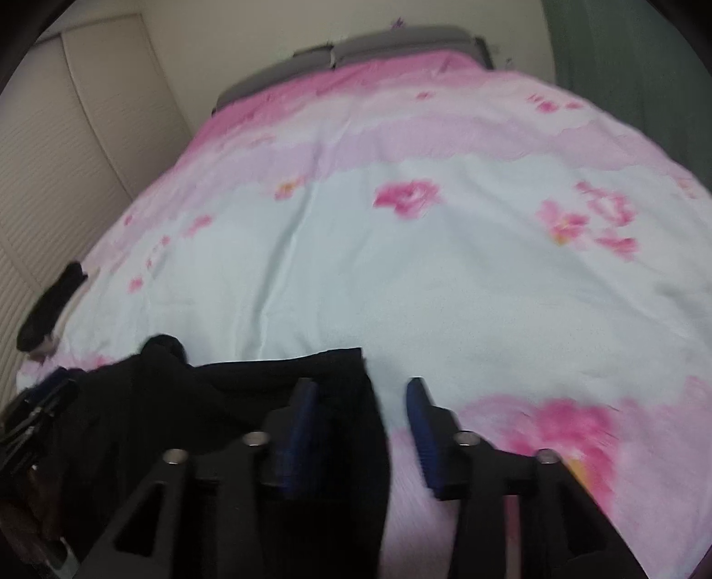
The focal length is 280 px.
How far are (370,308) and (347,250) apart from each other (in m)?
0.06

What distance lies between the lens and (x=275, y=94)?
1.17m

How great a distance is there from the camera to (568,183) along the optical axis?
207mm

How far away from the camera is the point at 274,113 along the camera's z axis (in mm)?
933

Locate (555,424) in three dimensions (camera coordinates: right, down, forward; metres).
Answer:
(0.096, 0.063, 0.098)

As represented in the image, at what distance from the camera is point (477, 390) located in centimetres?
12.4

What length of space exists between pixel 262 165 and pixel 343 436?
0.41m

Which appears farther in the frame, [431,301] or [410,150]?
[410,150]

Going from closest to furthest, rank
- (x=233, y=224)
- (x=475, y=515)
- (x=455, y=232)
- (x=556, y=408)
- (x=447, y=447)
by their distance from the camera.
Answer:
(x=475, y=515) → (x=447, y=447) → (x=556, y=408) → (x=455, y=232) → (x=233, y=224)

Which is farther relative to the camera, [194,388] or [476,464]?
[194,388]

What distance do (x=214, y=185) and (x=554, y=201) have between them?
495 mm

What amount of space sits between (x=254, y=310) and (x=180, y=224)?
295 millimetres

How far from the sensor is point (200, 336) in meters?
0.21

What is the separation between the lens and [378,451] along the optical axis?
121 mm

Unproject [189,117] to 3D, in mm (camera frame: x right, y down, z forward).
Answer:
(-1436, -1521, 1783)

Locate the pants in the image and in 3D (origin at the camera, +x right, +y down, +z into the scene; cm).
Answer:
(247,406), at (-6.3, 6.6, 14.4)

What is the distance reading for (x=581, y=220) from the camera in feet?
0.57

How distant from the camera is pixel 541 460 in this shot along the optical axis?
0.06 meters
